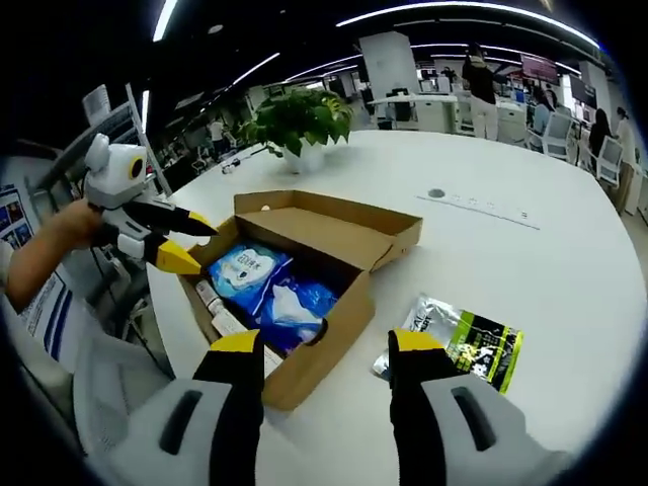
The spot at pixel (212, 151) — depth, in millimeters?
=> 4969 millimeters
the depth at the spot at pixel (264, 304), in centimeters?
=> 24.5 centimeters
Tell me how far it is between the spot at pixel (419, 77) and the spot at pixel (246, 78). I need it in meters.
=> 4.877 meters
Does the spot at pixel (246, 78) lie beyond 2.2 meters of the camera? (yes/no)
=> yes
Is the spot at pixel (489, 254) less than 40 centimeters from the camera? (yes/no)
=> yes
